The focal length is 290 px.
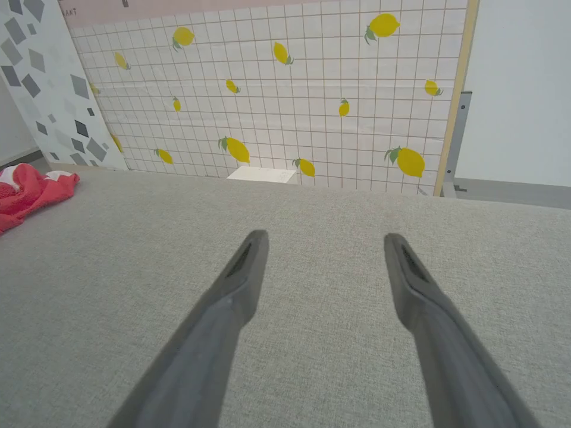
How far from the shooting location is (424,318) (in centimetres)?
7.1

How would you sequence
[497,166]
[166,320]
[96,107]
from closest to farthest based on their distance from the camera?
1. [166,320]
2. [497,166]
3. [96,107]

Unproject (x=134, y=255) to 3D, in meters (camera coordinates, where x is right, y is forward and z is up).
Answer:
(-0.166, 0.341, -0.046)

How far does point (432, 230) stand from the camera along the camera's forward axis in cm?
32.2

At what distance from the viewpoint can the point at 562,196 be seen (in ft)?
2.860

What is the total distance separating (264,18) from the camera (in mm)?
778

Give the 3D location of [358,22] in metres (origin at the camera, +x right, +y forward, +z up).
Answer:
(0.180, 0.701, 0.473)

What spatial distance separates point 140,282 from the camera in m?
0.303

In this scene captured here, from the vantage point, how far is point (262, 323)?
0.244 metres

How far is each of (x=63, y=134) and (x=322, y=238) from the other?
1.479 m

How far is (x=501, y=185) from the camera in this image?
3.062ft

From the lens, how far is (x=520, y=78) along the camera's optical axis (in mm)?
757

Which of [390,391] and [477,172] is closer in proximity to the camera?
[390,391]

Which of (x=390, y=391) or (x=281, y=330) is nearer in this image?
(x=390, y=391)

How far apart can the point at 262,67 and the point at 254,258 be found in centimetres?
87.6

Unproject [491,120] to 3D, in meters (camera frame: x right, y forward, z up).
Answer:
(0.636, 0.843, 0.291)

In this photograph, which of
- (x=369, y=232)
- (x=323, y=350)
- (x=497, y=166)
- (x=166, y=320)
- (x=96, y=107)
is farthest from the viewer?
(x=96, y=107)

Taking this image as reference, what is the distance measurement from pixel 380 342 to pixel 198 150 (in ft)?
3.381

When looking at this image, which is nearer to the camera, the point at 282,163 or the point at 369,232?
the point at 369,232

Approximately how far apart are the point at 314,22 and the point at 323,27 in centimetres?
2.5

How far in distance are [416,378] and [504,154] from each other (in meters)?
0.973

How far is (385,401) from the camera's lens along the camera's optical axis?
0.184 metres

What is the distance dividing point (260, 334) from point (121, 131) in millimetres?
1225
